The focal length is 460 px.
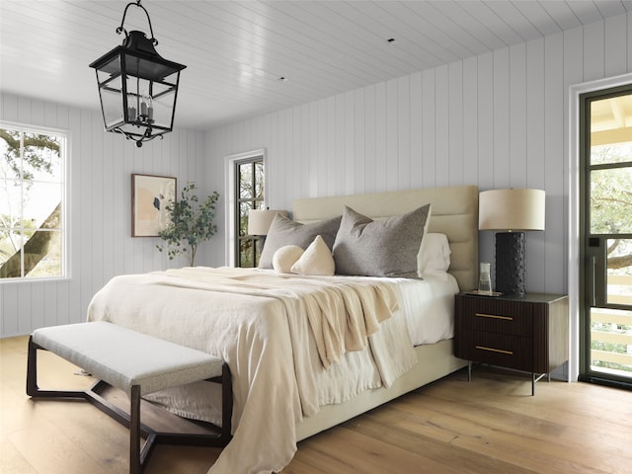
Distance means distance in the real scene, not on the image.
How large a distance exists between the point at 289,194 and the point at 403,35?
2.28m

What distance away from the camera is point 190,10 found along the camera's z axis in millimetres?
2994

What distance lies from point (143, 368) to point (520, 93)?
323cm

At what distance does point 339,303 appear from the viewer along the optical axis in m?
2.45

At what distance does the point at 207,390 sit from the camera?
2.37 m

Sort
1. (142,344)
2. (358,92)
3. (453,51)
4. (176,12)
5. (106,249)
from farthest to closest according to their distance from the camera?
(106,249) > (358,92) > (453,51) > (176,12) > (142,344)

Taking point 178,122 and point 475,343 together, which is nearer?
point 475,343

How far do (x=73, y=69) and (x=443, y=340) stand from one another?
3772 millimetres

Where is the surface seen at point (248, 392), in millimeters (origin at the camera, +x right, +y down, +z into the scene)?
(-306, 705, 2098)

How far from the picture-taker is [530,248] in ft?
11.4

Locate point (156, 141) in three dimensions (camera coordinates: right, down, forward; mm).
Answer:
(-2025, -1210, 5879)

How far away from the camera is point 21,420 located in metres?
2.55

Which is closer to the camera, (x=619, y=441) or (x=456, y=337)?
(x=619, y=441)

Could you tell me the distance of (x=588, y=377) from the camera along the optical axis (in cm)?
325

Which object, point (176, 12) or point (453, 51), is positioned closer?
point (176, 12)

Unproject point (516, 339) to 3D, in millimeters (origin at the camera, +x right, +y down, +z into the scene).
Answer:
(1308, 665, 3014)

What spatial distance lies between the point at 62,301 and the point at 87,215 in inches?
38.8

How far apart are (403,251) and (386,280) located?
0.36 metres

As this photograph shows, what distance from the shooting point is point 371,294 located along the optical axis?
8.82 feet

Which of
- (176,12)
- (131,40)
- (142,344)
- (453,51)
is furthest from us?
(453,51)

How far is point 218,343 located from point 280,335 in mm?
370

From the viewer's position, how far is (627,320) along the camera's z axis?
3143 millimetres

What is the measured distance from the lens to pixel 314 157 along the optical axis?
4945 mm
